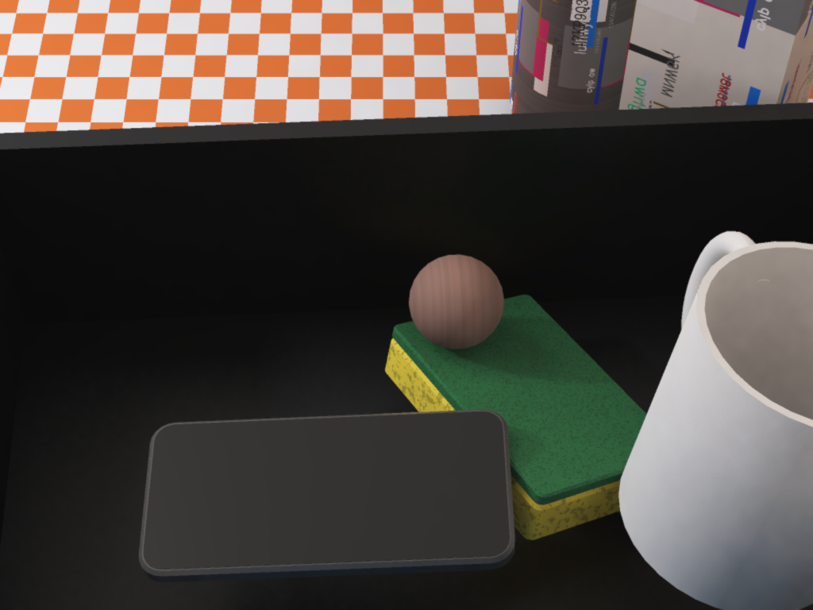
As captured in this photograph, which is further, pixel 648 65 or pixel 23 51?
pixel 23 51

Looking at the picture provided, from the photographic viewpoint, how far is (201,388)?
706 mm

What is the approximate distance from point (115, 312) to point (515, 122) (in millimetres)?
212

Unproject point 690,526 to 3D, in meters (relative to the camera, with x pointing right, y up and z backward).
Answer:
(0.102, -0.080, -0.559)

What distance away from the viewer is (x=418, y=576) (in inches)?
25.52

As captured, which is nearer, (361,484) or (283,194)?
(361,484)

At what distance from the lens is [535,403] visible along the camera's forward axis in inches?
25.23

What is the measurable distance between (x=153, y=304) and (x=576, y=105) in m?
0.232

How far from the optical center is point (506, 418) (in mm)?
629

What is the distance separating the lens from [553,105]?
2.558 ft

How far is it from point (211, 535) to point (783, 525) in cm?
21.1

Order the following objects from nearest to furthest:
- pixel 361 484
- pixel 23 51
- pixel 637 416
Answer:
pixel 361 484 → pixel 637 416 → pixel 23 51

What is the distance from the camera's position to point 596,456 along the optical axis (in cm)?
62.0

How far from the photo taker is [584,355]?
67.3 cm

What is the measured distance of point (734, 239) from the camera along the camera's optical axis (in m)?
0.588

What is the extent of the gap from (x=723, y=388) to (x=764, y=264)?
7.1 centimetres

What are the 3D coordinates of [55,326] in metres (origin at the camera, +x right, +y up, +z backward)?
(-0.164, -0.010, -0.727)
